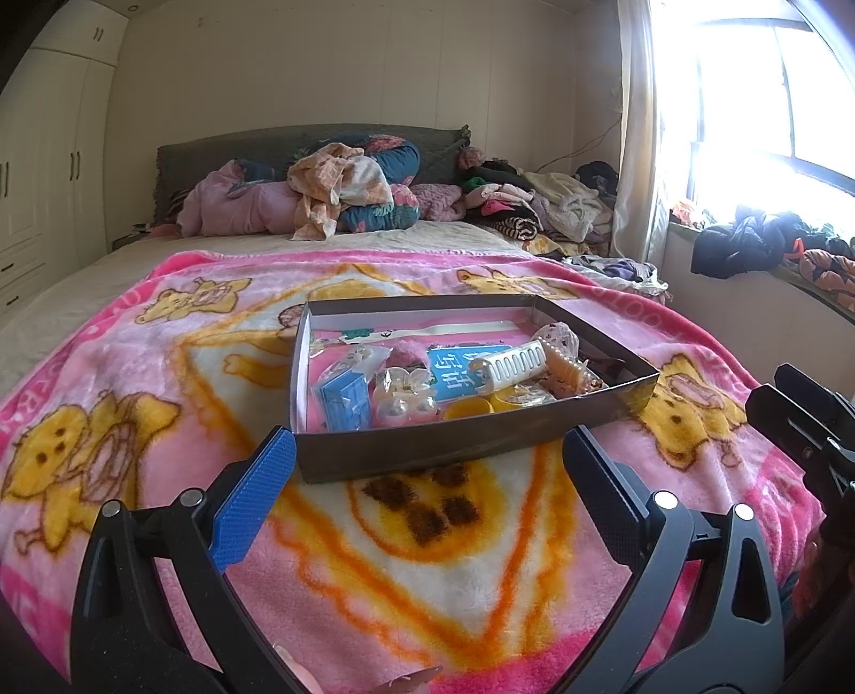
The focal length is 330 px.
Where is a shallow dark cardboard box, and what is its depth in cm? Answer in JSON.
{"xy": [327, 456], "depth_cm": 17.0}
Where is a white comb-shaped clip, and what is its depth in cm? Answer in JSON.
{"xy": [523, 362], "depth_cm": 24.8}
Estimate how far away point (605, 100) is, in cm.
157.5
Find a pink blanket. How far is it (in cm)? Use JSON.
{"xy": [173, 381], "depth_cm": 24.8}
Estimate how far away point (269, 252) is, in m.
0.853
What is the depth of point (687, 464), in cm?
19.3
